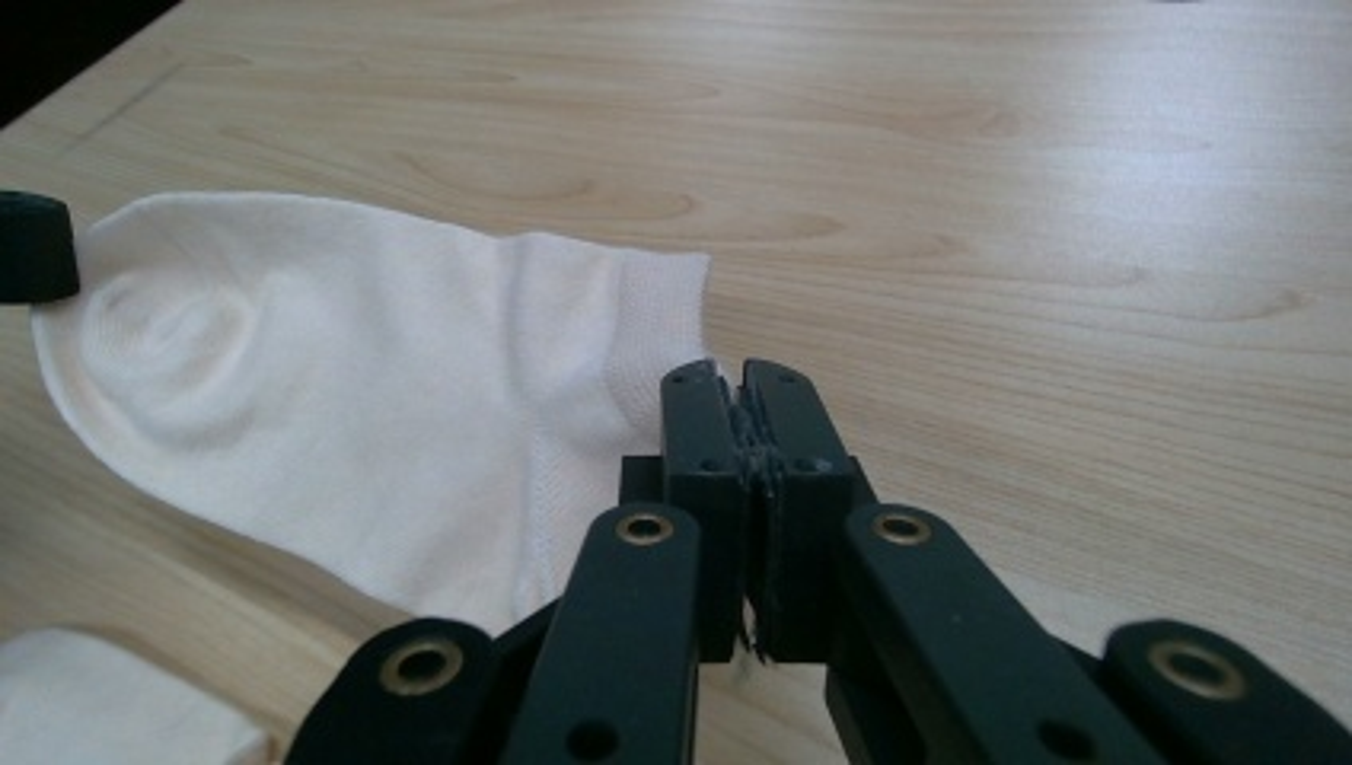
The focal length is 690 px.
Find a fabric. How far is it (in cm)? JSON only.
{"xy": [358, 374], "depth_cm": 17.2}
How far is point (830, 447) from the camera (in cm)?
8.3
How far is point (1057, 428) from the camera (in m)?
0.17
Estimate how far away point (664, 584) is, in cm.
6.4
